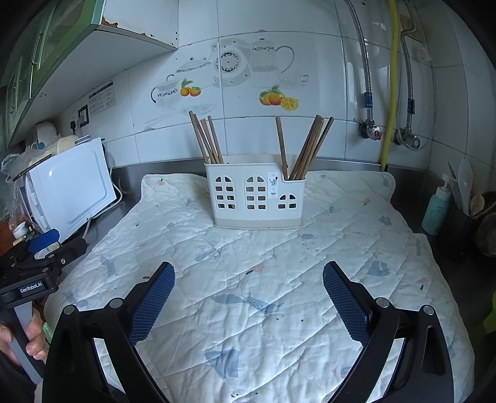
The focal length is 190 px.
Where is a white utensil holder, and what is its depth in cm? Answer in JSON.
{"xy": [248, 197], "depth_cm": 37.4}
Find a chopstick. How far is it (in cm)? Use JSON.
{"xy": [192, 115], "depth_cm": 30.3}
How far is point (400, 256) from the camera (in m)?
0.275
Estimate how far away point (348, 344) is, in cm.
16.8
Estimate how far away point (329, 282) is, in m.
0.096
